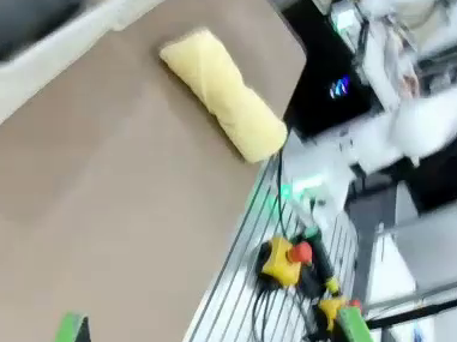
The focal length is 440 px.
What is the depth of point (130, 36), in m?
0.584
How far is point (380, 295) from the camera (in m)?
1.197
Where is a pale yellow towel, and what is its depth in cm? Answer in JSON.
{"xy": [199, 59], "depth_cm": 58.5}
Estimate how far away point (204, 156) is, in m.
0.621
